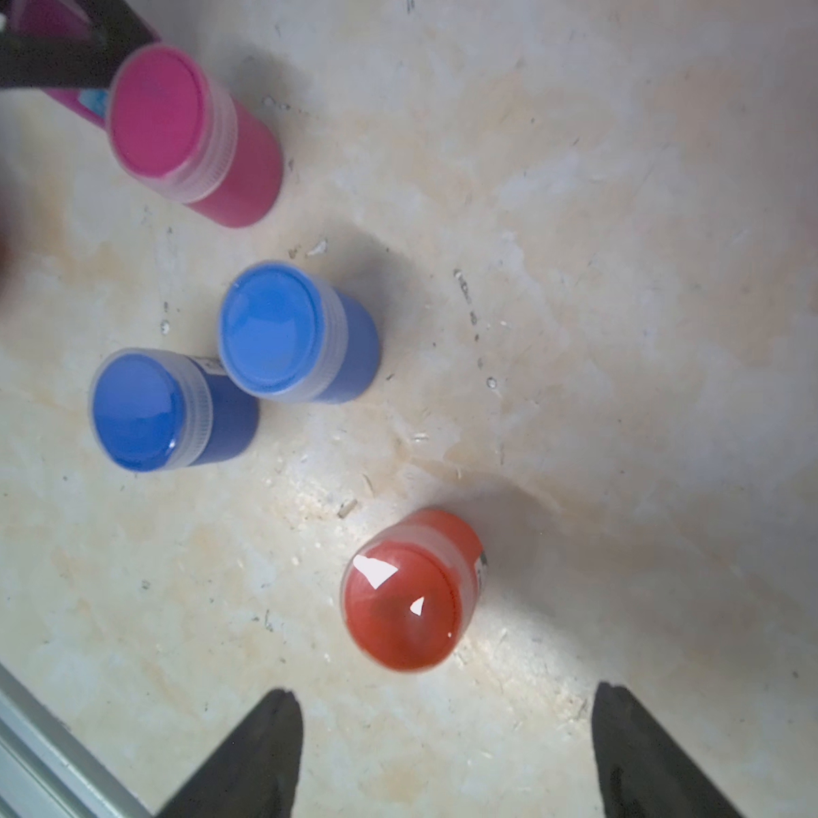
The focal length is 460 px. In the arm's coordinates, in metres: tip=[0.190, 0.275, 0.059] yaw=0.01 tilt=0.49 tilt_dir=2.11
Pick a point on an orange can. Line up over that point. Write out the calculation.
Orange can: at (414, 577)
Where the gripper would land: (490, 603)
Offset right in the image ≈ -0.012 m
Offset up in the image ≈ 0.018 m
Image right, in the arm's axes = (cos(yaw), sin(yaw)) = (cos(0.01), sin(0.01)) = (1.000, 0.010)
Image up, in the arm's axes = (-sin(yaw), cos(yaw)) = (-0.010, 1.000)
Move = offset right * image right + offset up * image up = -0.012 * (1.000, 0.010) + 0.018 * (-0.010, 1.000) = (-0.012, 0.018) m
New position = tip + move = (0.190, 0.275) + (-0.012, 0.018) = (0.178, 0.293) m
Length of the move = sqrt((-0.012)^2 + 0.018^2) = 0.022 m
Lined up already (within 0.02 m)? 0.022 >= 0.02, so no
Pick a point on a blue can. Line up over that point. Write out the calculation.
Blue can: at (296, 333)
Where the gripper would land: (490, 603)
Offset right in the image ≈ -0.043 m
Offset up in the image ≈ 0.072 m
Image right, in the arm's axes = (cos(yaw), sin(yaw)) = (cos(0.01), sin(0.01)) = (1.000, 0.010)
Image up, in the arm's axes = (-sin(yaw), cos(yaw)) = (-0.010, 1.000)
Move = offset right * image right + offset up * image up = -0.043 * (1.000, 0.010) + 0.072 * (-0.010, 1.000) = (-0.044, 0.072) m
New position = tip + move = (0.190, 0.275) + (-0.044, 0.072) = (0.146, 0.347) m
Length of the move = sqrt((-0.044)^2 + 0.072^2) = 0.084 m
Lined up already (within 0.02 m)? 0.084 >= 0.02, so no
